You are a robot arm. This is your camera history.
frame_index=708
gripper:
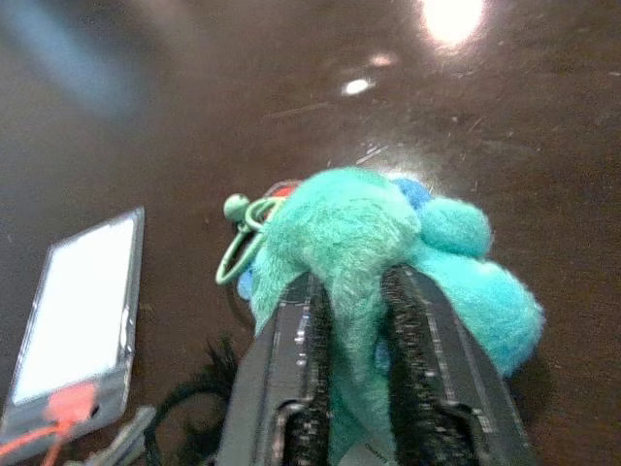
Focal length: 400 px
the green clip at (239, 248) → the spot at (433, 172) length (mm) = 90
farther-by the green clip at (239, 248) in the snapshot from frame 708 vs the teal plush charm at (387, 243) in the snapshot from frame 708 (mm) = 76
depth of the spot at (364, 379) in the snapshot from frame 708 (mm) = 93
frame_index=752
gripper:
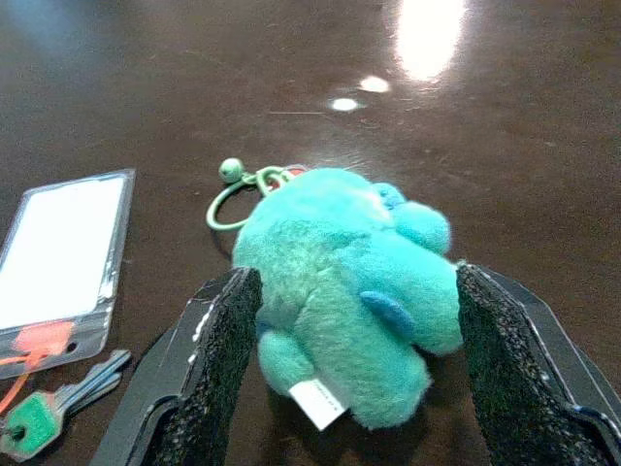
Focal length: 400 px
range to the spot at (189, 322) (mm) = 82
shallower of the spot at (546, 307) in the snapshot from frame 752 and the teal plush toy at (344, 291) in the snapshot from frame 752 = spot at (546, 307) in the snapshot from frame 752
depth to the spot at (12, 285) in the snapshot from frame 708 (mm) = 220
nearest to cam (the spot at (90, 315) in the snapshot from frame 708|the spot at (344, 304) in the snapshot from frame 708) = spot at (344, 304) in the snapshot from frame 708
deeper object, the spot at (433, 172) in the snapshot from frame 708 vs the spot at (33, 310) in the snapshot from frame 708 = spot at (33, 310) in the snapshot from frame 708
